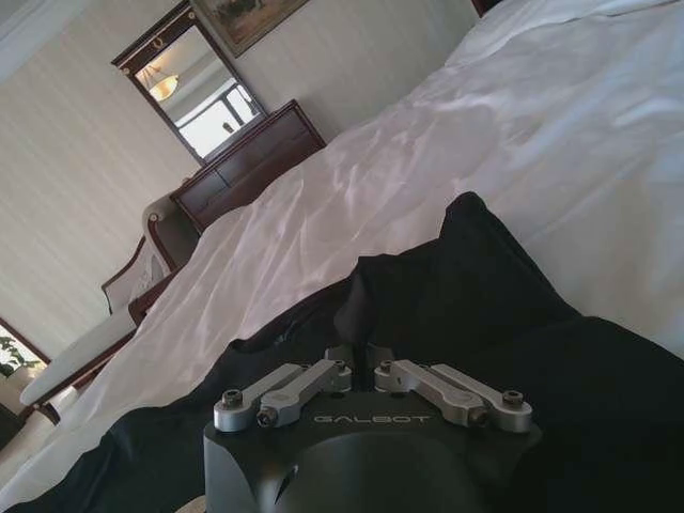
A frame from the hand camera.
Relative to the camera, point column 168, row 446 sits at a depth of 14.7 in.
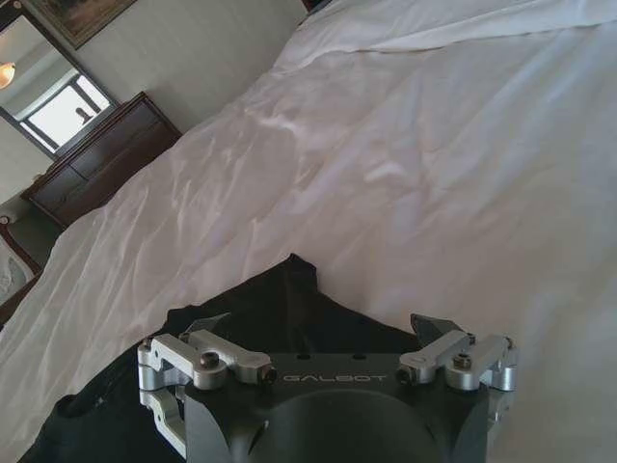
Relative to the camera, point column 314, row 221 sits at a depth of 16.3 in.
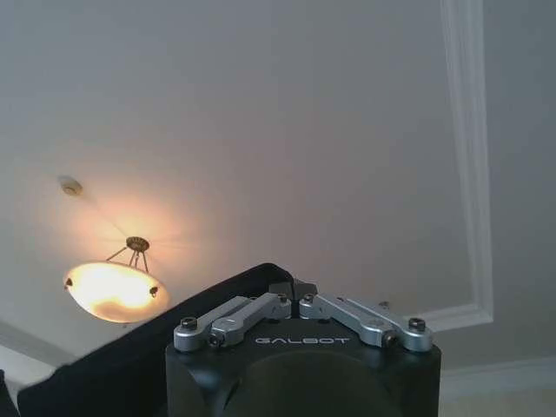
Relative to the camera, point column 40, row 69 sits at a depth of 47.6 in.
